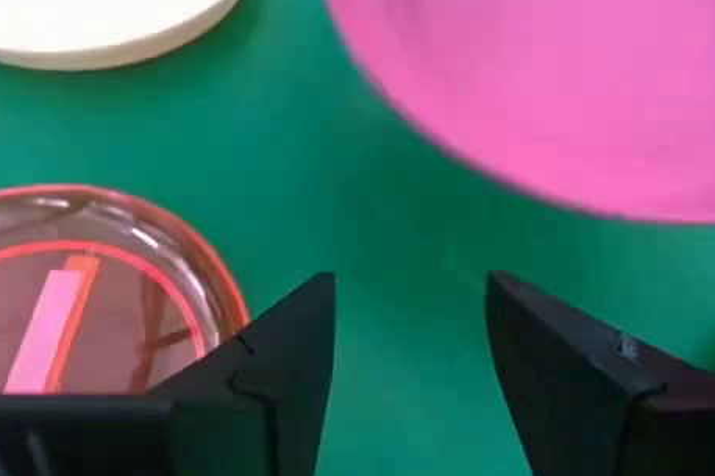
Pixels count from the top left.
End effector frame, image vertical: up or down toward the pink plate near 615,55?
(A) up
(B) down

A

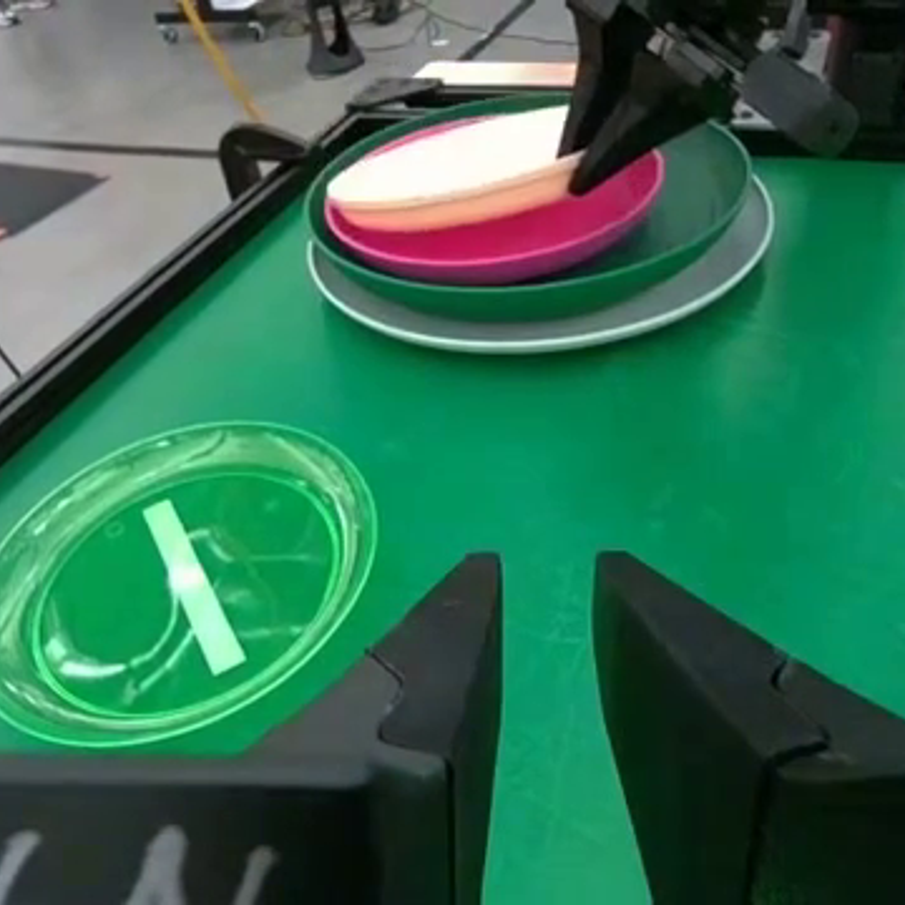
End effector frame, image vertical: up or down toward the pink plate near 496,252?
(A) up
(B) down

A

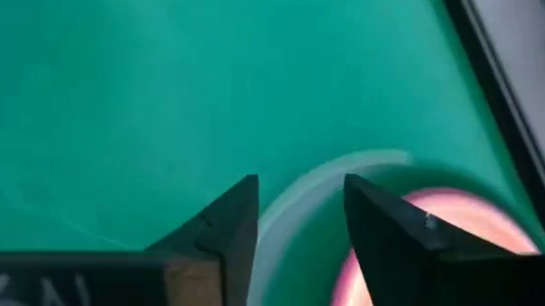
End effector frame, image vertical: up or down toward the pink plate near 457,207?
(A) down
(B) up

A

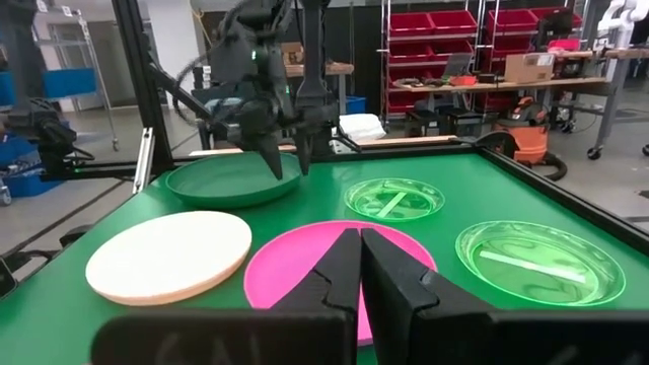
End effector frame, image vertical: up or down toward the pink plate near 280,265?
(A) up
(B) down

B

